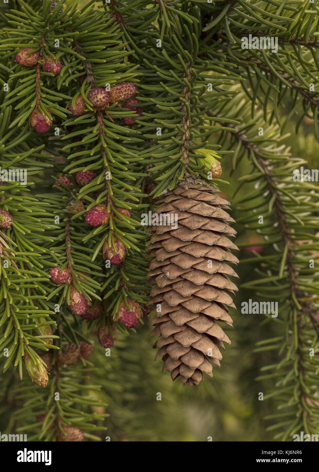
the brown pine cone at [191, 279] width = 4.5 centimetres
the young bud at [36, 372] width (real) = 0.9 centimetres
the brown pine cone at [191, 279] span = 10.4 centimetres
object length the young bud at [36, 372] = 1.9 centimetres
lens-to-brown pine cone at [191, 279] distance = 32.5 centimetres
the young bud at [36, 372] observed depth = 31.6 centimetres
